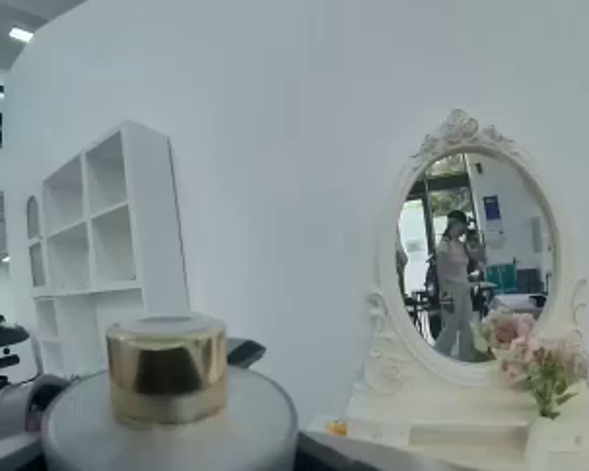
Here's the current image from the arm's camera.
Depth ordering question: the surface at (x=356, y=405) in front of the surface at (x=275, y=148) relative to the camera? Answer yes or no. yes
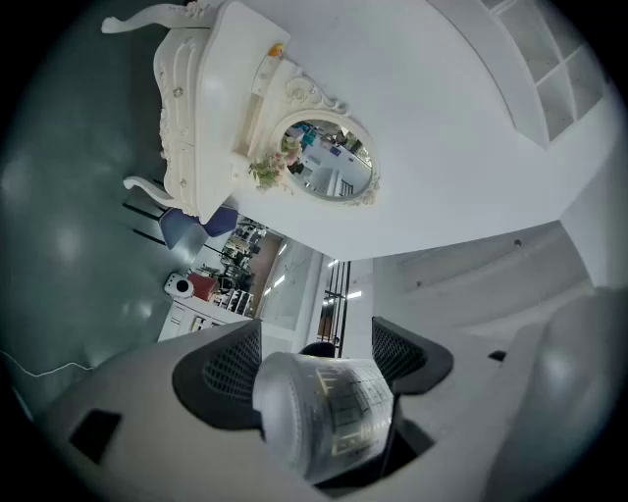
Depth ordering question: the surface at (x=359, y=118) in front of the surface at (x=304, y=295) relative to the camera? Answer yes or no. yes
